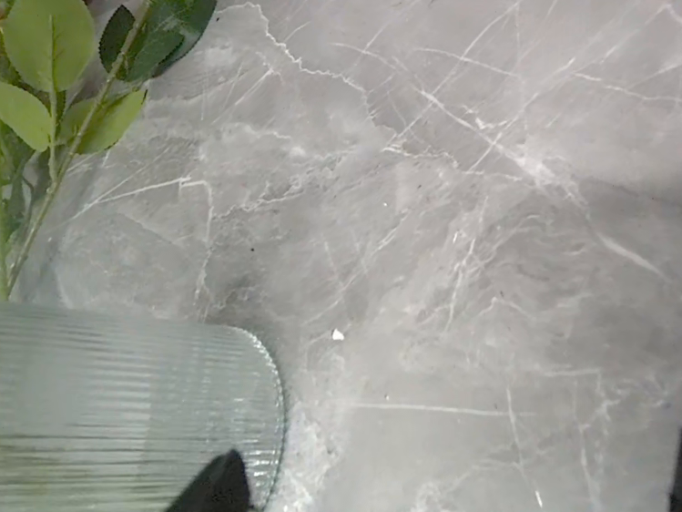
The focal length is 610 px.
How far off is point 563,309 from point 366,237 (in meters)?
0.093

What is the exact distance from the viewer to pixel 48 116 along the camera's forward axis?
0.402 m

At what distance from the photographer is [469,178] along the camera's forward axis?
237mm

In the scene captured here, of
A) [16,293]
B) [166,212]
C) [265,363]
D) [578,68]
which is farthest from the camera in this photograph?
[16,293]

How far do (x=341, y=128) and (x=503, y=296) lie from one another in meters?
0.118

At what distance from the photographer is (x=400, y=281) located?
24.8 centimetres

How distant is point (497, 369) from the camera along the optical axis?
21.3 cm

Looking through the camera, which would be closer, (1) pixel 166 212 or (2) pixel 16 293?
(1) pixel 166 212

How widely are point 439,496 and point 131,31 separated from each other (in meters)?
0.327

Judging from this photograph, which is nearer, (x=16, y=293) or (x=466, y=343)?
(x=466, y=343)

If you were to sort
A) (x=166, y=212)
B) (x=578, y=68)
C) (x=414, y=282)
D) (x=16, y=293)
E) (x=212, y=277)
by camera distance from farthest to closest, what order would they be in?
(x=16, y=293), (x=166, y=212), (x=212, y=277), (x=414, y=282), (x=578, y=68)

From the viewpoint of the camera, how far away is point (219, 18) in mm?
388

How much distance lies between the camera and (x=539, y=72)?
0.741ft

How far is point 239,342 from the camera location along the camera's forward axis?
27.9cm

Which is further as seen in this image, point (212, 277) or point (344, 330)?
point (212, 277)

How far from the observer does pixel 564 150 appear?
0.212m

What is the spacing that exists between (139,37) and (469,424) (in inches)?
12.38

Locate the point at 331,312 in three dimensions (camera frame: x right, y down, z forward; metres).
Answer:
(-0.001, 0.020, 0.268)

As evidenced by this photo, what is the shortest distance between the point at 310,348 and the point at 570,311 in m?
0.114

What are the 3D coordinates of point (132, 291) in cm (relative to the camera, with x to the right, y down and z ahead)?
(-10.7, 1.4, 36.5)

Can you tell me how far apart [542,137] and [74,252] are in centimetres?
30.8

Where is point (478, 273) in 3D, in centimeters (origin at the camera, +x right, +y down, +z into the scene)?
(5.2, 0.6, 22.5)

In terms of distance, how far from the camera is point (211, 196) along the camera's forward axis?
0.342 meters
